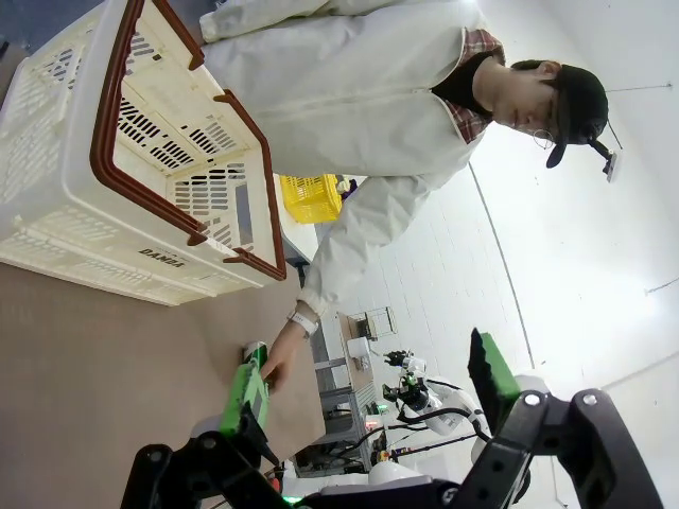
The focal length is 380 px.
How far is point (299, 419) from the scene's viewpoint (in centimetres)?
102.4

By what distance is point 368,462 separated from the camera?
2.498 metres

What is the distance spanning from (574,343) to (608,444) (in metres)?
4.781

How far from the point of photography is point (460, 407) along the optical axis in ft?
3.937

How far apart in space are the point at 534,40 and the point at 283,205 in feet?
16.217

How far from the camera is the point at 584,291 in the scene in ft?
12.853

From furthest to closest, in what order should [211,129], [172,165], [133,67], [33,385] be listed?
[172,165], [211,129], [133,67], [33,385]

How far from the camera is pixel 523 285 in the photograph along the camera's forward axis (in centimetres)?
421.3

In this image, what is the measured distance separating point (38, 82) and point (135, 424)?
42.5cm

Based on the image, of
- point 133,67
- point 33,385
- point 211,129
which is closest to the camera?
point 33,385

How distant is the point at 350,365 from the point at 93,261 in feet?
8.205

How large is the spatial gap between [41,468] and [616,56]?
6028mm

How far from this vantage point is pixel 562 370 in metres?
3.920

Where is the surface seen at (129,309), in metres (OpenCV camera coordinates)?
(-0.296, 0.068, 0.484)

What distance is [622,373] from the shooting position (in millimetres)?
3589

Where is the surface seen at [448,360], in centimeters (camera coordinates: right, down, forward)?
(130.9, 120.7, 444.5)

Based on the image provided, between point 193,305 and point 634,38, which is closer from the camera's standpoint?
point 193,305

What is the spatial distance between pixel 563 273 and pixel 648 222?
4.462ft

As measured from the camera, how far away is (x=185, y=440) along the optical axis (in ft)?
1.680

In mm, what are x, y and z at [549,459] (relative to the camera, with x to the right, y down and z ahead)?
(2605, 2487, 3857)

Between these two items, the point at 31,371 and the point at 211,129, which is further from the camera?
the point at 211,129

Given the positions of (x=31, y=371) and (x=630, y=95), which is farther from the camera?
(x=630, y=95)

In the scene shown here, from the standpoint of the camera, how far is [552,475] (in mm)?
3783
